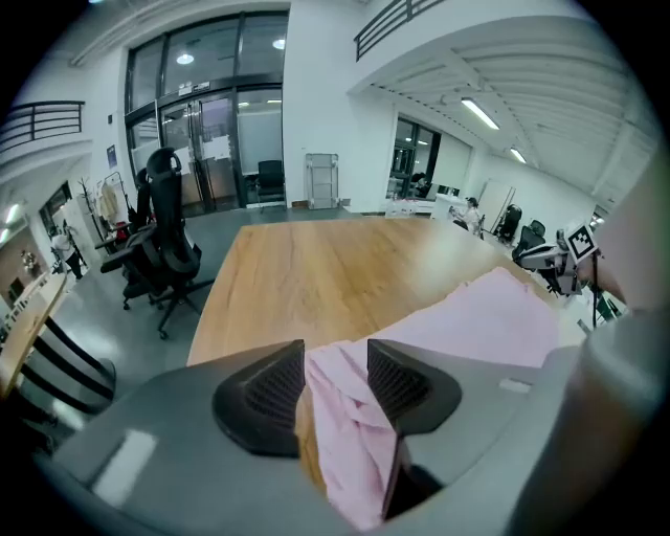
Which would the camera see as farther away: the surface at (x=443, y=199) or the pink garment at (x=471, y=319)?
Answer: surface at (x=443, y=199)
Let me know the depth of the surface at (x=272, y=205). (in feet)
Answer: 10.6
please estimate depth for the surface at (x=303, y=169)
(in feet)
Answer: 9.3
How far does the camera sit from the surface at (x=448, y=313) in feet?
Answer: 0.8
